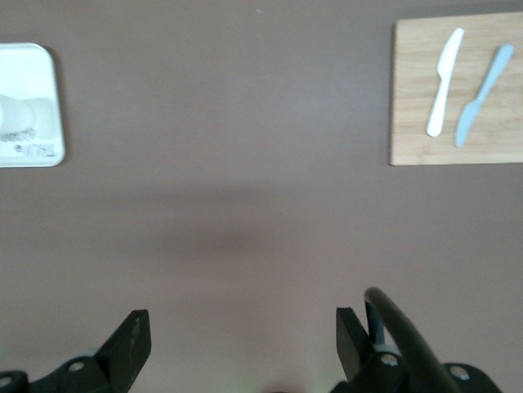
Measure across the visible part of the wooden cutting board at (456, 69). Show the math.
Real size ≈ 24.0 cm
Opposite edges: (456, 16), (456, 163)
Size in pixels = 163 − 16 = 147 px
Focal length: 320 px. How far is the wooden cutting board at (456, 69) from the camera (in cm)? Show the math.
Distance from the camera = focal length × real size / size in pixels = 320 × 24.0 / 147 = 52.2 cm
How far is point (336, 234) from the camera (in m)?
0.60
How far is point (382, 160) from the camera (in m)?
0.57
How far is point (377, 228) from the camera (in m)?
0.59
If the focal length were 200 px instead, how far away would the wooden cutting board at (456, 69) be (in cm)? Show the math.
Distance from the camera = focal length × real size / size in pixels = 200 × 24.0 / 147 = 32.7 cm
